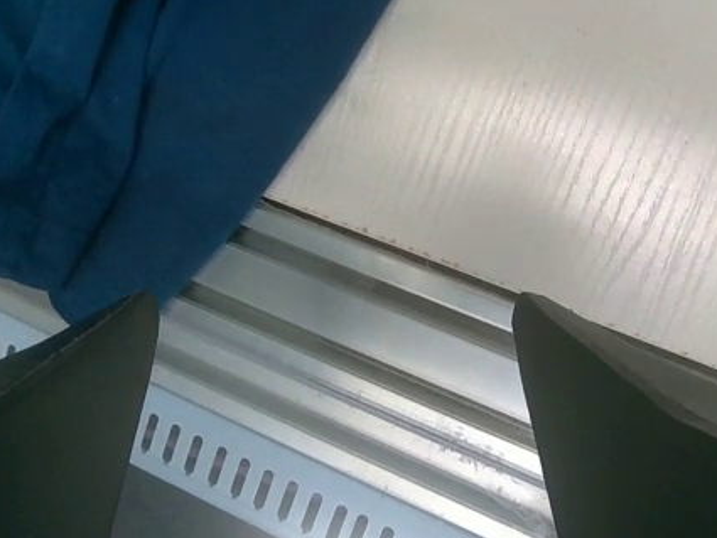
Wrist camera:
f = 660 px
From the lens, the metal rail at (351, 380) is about 263mm away.
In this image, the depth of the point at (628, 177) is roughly 232mm.
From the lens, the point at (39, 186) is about 253mm away.
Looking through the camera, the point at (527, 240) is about 243mm away.
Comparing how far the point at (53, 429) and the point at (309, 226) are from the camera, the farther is the point at (309, 226).
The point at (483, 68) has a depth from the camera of 239mm.
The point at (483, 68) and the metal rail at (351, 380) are 129mm apart.
